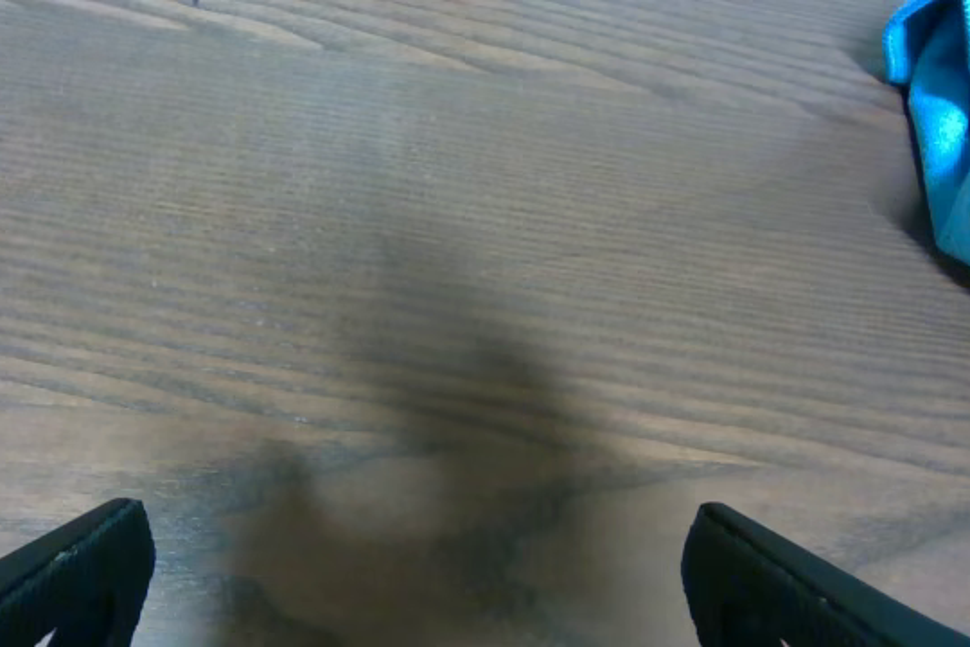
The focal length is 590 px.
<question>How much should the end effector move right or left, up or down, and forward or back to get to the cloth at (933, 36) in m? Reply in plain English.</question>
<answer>The gripper-frame move from the fingertips to the cloth at (933, 36) is 0.266 m right, 0.074 m up and 0.261 m forward.</answer>
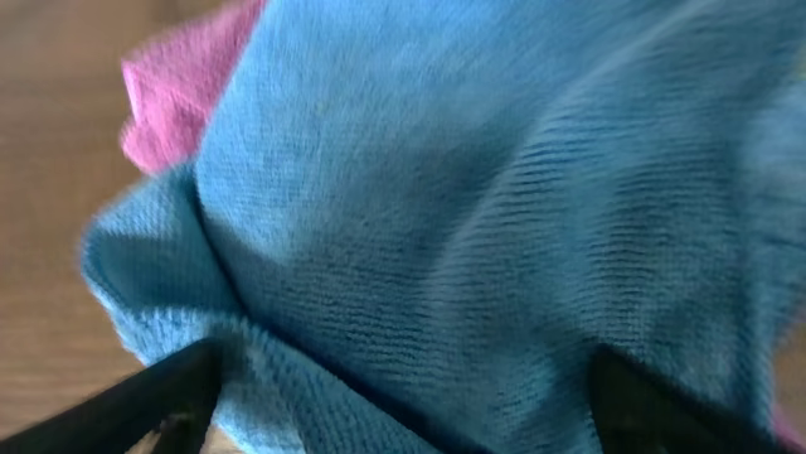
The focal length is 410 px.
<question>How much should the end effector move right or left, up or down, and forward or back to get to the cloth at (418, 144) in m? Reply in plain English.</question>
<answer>The gripper-frame move from the fingertips to the cloth at (418, 144) is 0.005 m right, 0.047 m up and 0.029 m forward.</answer>
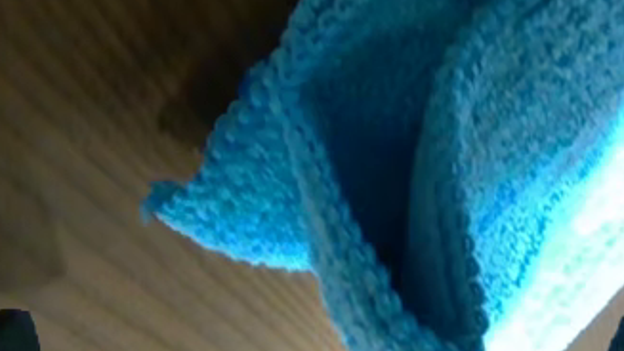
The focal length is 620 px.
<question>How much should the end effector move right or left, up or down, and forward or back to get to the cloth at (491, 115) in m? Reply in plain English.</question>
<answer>The gripper-frame move from the fingertips to the cloth at (491, 115) is 0.027 m right, 0.033 m up and 0.014 m forward.</answer>
